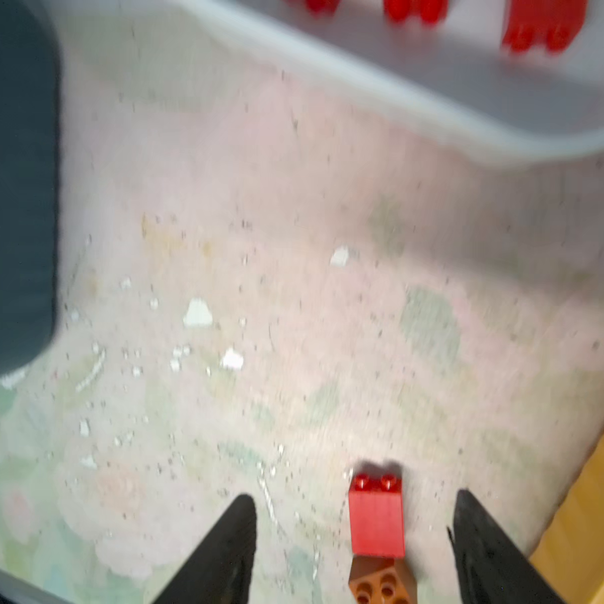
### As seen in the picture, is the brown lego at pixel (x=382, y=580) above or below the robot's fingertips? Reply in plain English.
In the picture, the brown lego at pixel (x=382, y=580) is below the robot's fingertips.

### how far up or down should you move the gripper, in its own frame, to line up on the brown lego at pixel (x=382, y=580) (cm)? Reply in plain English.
In tool coordinates, the vertical delta from the gripper's pointing axis to the brown lego at pixel (x=382, y=580) is 13.1 cm down.

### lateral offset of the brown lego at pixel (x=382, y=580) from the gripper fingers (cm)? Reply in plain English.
The lateral move that lines the hand up with the brown lego at pixel (x=382, y=580) is 2.1 cm right.

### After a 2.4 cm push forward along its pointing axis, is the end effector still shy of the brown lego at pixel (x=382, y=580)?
Yes.

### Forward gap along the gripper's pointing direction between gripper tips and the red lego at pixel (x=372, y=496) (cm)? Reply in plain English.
The forward offset of the red lego at pixel (x=372, y=496) from the gripper's fingertips along the tool axis is 7.0 cm.

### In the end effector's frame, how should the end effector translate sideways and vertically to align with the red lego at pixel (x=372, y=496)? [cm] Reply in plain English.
To line the gripper up with the red lego at pixel (x=372, y=496) in its own frame, it should move 1.6 cm right and 8.9 cm down.

